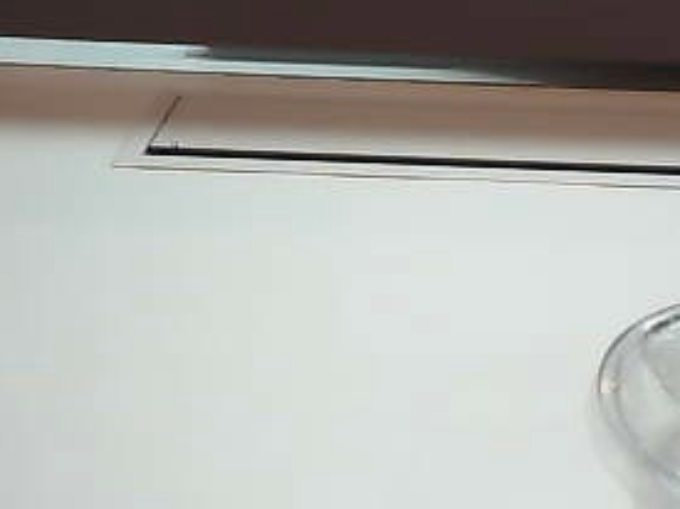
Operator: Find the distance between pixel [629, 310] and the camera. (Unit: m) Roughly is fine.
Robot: ~0.49 m.
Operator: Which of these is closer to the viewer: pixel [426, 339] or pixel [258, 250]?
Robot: Pixel [426, 339].
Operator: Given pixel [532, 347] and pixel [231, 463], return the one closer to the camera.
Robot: Pixel [231, 463].
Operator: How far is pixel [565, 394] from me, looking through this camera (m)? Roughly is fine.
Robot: ~0.43 m.
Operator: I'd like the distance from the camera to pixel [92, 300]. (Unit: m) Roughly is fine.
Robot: ~0.51 m.
